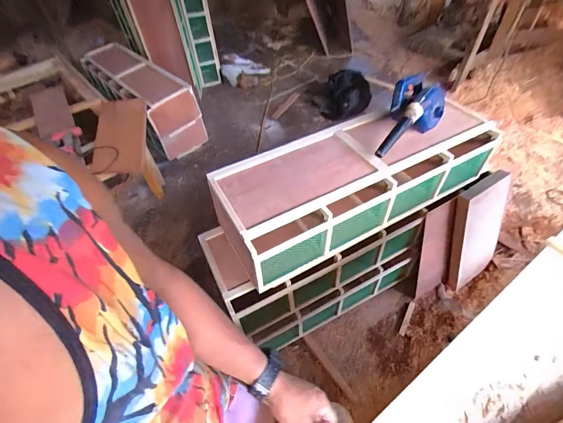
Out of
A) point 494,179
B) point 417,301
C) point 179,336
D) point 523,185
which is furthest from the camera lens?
point 523,185

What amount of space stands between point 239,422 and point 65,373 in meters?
0.51

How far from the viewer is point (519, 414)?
0.53m

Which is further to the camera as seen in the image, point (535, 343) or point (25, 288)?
point (535, 343)

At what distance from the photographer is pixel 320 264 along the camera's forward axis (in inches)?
43.83

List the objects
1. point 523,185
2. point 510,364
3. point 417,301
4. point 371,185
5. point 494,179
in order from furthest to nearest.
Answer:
point 523,185
point 417,301
point 494,179
point 371,185
point 510,364

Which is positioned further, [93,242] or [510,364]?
[510,364]

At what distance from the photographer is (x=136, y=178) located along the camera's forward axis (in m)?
2.19

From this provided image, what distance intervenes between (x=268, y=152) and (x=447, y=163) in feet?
2.15

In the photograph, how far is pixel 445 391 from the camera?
22.07 inches

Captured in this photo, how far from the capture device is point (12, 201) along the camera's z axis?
0.609ft

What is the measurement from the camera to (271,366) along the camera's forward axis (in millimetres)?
479

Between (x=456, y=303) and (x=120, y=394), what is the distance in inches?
66.56

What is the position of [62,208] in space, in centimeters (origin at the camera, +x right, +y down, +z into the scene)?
(-15.2, -0.2, 21.2)

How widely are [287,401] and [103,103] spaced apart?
2.58m

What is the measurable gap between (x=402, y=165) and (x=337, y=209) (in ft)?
1.03

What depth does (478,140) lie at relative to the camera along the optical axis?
1.20 meters

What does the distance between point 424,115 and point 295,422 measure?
1067 millimetres

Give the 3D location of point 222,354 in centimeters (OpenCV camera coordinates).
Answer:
(-8.9, 21.5, 46.2)

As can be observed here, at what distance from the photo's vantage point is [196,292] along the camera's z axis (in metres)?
0.48

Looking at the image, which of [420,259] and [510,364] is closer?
[510,364]

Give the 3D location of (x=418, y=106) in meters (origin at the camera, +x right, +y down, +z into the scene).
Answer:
(0.477, -0.365, 1.063)

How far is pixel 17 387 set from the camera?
0.567ft
